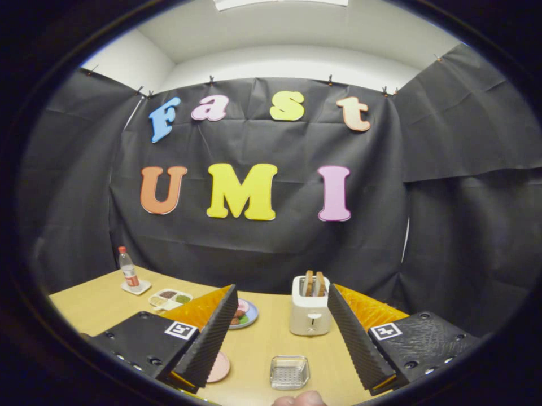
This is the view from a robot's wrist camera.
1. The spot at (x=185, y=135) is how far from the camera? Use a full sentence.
The camera is separated from the spot at (x=185, y=135) by 0.887 metres.
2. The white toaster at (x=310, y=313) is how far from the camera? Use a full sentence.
The camera is separated from the white toaster at (x=310, y=313) by 0.370 metres.
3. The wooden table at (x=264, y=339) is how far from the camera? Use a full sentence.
The camera is separated from the wooden table at (x=264, y=339) by 0.384 metres.
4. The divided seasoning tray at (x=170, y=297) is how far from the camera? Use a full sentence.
The camera is separated from the divided seasoning tray at (x=170, y=297) by 0.528 metres.
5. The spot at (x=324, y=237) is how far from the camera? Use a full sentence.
The camera is separated from the spot at (x=324, y=237) by 0.820 metres.
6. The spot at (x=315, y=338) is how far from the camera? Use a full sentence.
The camera is separated from the spot at (x=315, y=338) by 0.374 metres.
